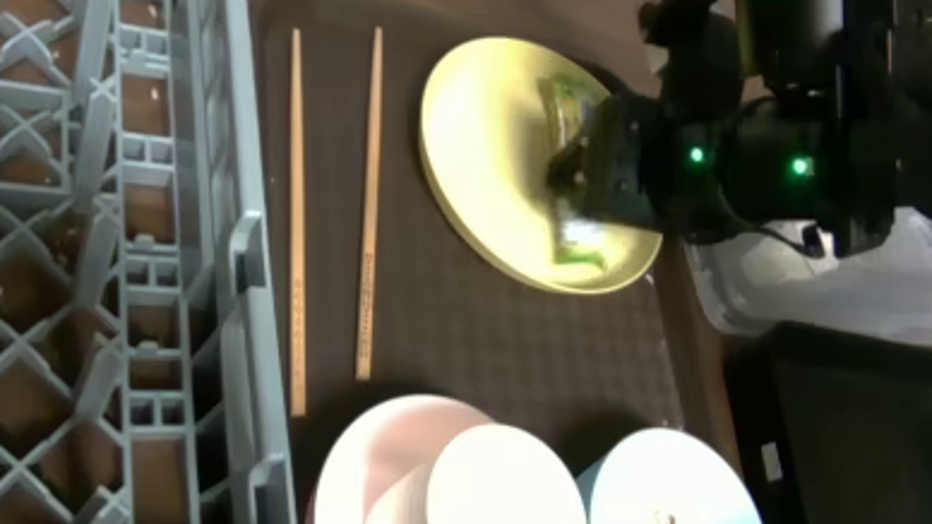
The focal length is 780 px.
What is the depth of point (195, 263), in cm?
36.6
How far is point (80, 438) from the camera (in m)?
0.33
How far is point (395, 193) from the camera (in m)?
0.46
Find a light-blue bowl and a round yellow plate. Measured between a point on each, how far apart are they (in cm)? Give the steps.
Light-blue bowl: pixel (666, 469), depth ≈ 43.9 cm
Round yellow plate: pixel (488, 152), depth ≈ 49.7 cm
Gap across the image ≈ 21.4 cm
Depth gap = 49.7 - 43.9 = 5.8 cm
Total distance = √(gap across the image² + depth gap²) = √(21.4² + 5.8²) = 22.2 cm
